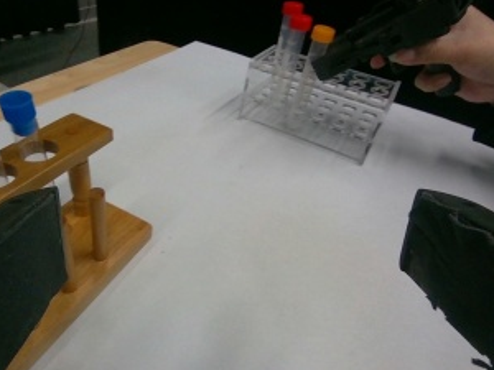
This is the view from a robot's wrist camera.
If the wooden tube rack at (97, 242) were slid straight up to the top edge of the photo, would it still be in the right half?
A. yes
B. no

B

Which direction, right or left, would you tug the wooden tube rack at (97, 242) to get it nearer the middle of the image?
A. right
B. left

A

